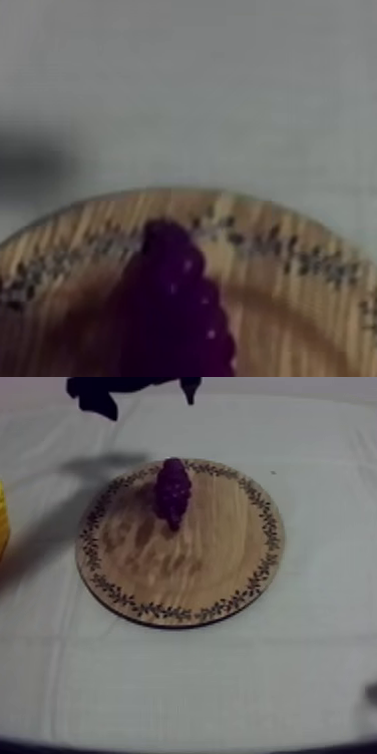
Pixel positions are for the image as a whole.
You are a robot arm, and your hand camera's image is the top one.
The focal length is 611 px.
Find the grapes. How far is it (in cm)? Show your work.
Pixel: (175, 351)
Endpoints: (111, 351), (233, 362)
Size in the image = √((233 − 111)² + (362 − 351)²) = 122 px
Actual size ≈ 7.1 cm
Depth = focal length × actual size ÷ size in the image = 611 × 7.1 ÷ 122 = 35.6 cm
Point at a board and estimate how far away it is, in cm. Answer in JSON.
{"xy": [314, 376], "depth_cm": 36.2}
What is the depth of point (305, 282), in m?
0.366
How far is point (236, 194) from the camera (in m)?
0.362
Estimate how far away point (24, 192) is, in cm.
34.1
